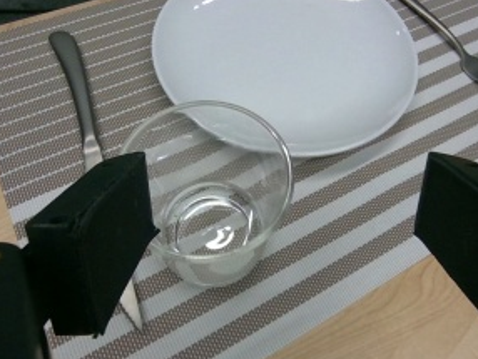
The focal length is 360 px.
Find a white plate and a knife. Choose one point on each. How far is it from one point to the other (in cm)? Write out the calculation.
White plate: at (300, 52), depth ~ 29.0 cm
Knife: at (64, 42), depth ~ 27.2 cm
Gap in the image plane ~ 17.9 cm
Depth gap = 29.0 - 27.2 = 1.8 cm
Straight-line distance = sqrt(gap in the image plane**2 + depth gap**2) = sqrt(17.9**2 + 1.8**2) = 18.0 cm
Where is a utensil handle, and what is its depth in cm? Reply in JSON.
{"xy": [427, 15], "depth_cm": 31.9}
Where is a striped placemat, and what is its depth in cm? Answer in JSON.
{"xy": [343, 244], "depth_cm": 22.9}
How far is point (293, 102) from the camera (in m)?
0.268
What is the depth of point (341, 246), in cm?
22.8
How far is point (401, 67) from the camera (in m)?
0.279
